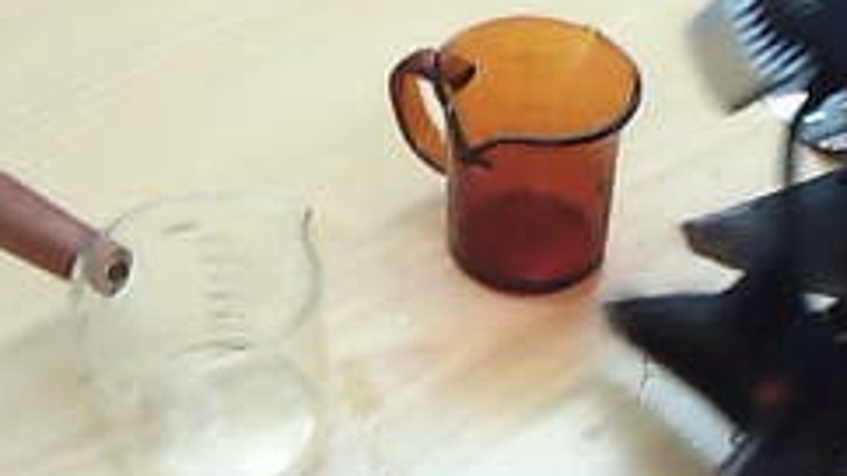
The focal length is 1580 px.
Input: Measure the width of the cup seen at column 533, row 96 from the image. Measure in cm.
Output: 5.7 cm
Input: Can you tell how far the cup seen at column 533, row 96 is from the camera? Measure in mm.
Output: 450 mm
